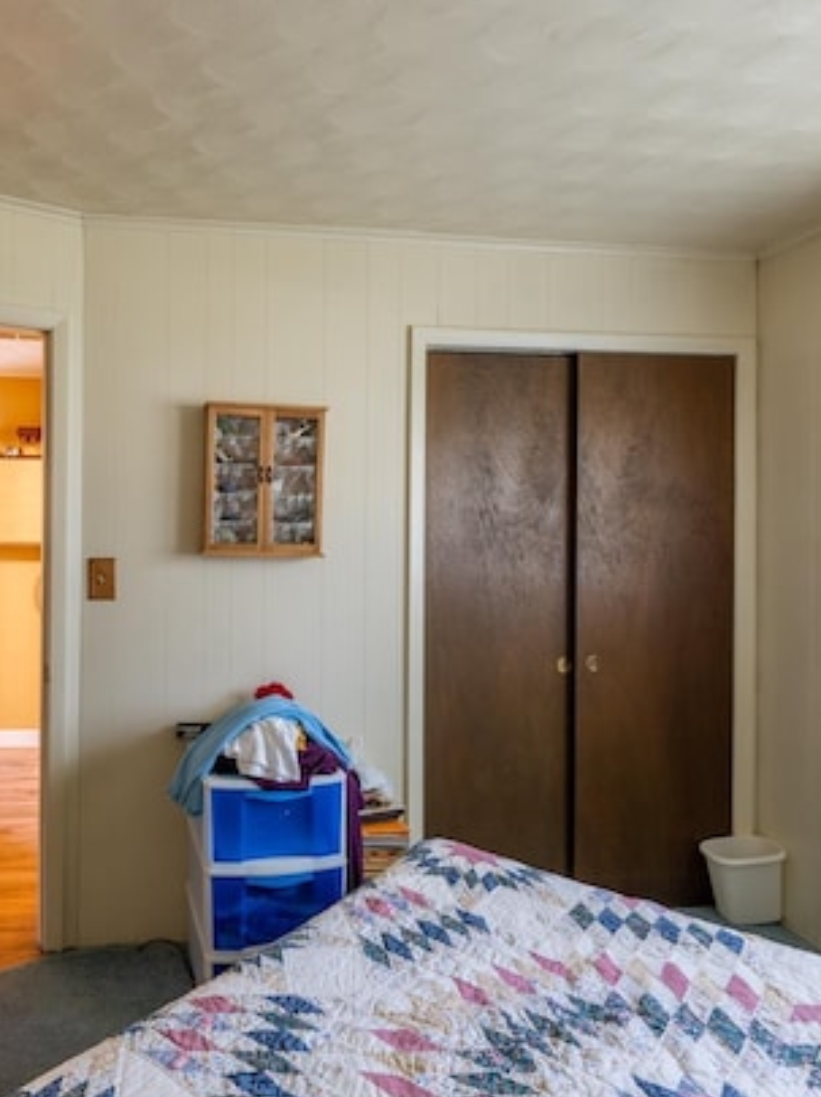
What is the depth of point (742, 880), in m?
2.941
